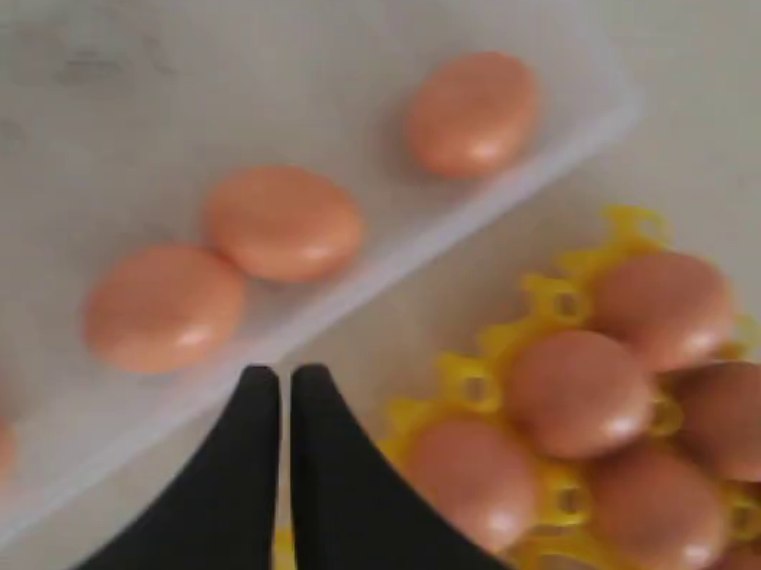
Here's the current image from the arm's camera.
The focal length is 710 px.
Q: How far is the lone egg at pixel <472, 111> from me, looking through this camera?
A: 26.6 cm
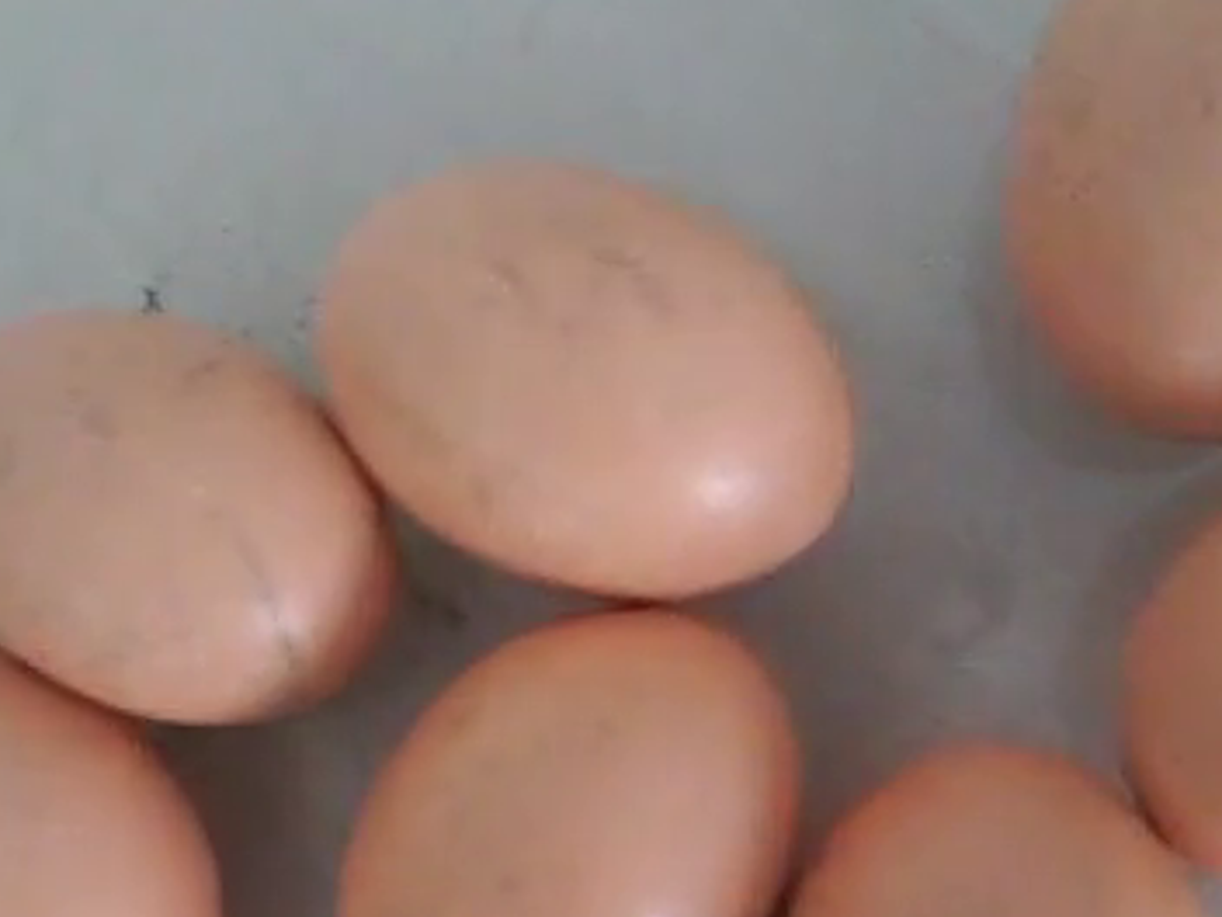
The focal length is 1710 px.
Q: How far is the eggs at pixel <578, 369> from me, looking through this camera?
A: 16.3 cm
